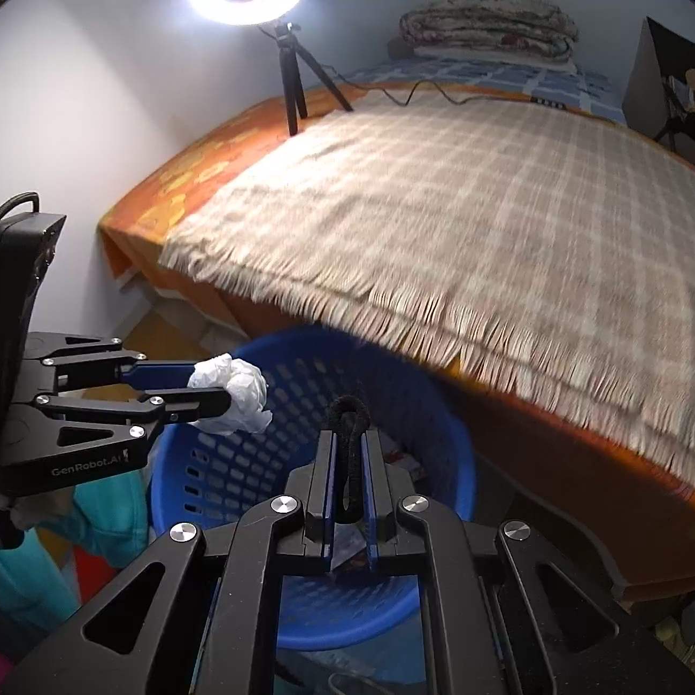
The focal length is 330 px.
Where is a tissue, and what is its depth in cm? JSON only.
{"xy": [236, 393], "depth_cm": 17.8}
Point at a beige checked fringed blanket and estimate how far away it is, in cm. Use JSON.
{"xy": [463, 214], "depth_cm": 22.9}
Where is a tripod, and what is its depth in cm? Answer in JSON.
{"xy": [294, 86], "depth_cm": 41.9}
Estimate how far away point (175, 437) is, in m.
0.252
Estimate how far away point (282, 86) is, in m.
0.797
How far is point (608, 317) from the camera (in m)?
0.160
